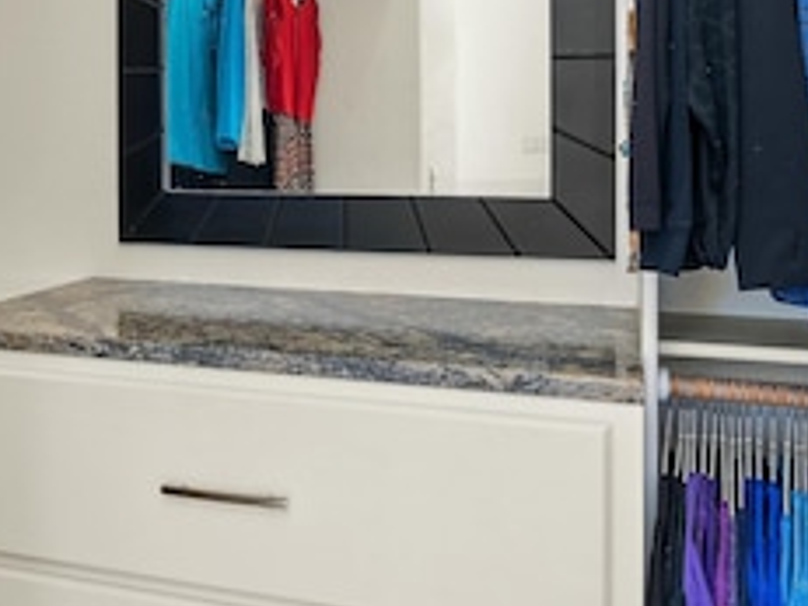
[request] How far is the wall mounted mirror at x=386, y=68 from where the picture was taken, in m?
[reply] approximately 2.056 m
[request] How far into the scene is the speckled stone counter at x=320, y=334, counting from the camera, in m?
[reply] approximately 1.726 m
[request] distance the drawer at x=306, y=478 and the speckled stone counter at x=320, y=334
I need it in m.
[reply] approximately 0.198 m
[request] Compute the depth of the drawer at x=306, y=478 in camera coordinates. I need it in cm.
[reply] approximately 159.9 cm
